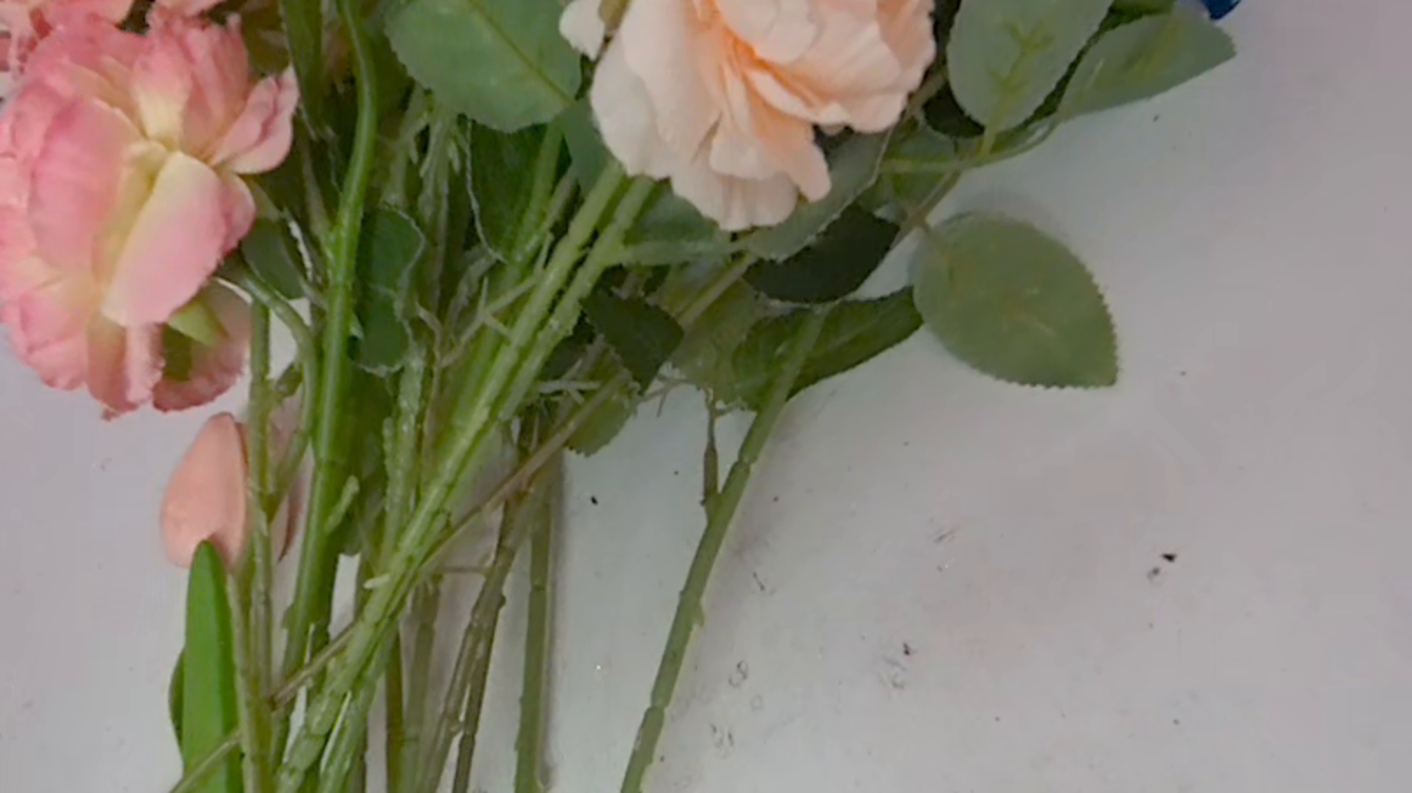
### Counting items across the picture from one side, which side, left or right, should you count from for the stem near column 685, row 617 to be counted after the leaf near column 1012, row 304?
right

### Starting at the middle of the photo, does the path to the leaf near column 1012, row 304 head towards or away from the left border?
away from

### Cropping away the upper part of the picture bit by bit, which of the stem near column 685, row 617 or the leaf near column 1012, row 304 is the last to remain?
the stem

### After rotating the image 180 degrees, would the stem near column 685, row 617 be shown lower than the leaf near column 1012, row 304?
no

